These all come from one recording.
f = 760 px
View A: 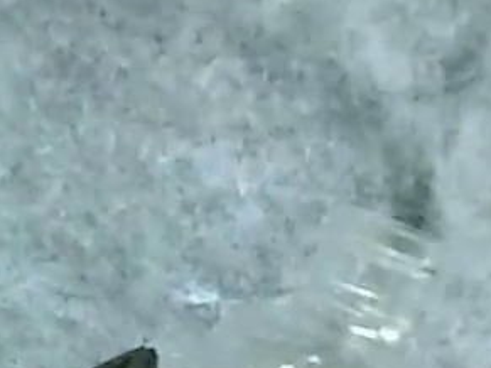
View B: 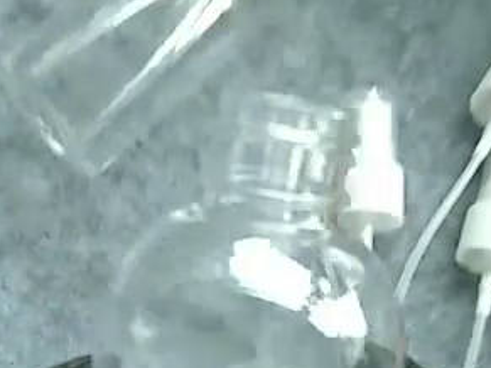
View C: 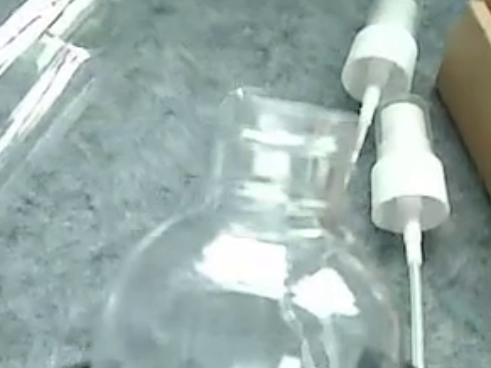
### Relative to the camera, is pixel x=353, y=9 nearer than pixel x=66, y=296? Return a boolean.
False

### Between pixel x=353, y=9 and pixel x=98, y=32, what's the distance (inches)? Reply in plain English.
3.7 inches or so.

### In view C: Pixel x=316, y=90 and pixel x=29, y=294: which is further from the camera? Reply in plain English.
Pixel x=316, y=90 is the farther one.

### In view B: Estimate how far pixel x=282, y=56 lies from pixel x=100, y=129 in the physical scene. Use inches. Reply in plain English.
I'd say 2.6 inches.

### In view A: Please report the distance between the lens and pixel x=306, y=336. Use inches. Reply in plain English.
I'd estimate 5.1 inches.

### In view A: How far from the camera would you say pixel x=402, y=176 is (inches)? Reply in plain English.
5.0 inches, roughly.

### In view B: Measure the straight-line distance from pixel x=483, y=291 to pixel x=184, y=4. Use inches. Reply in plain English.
Looks like 5.3 inches.

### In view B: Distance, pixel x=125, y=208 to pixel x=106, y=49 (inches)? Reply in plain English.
Around 2.1 inches.

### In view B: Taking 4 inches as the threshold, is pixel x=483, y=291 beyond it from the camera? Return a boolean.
True

